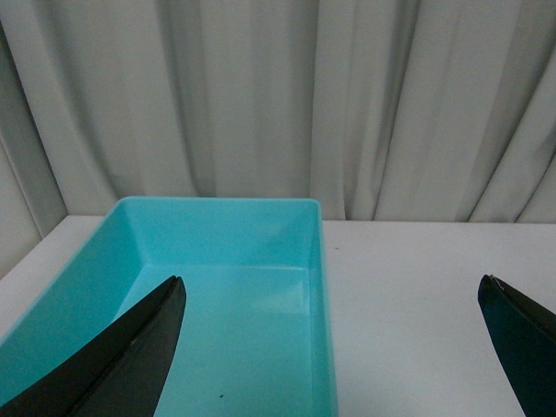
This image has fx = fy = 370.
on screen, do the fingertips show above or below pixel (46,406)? In the photo, the fingertips are above pixel (46,406).
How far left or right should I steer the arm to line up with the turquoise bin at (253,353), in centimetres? 4.9 centimetres left.
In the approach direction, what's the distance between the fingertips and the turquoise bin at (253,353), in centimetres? The turquoise bin at (253,353) is 16.8 centimetres ahead.
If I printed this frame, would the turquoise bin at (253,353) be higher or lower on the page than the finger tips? In the frame, the turquoise bin at (253,353) appears lower than the finger tips.
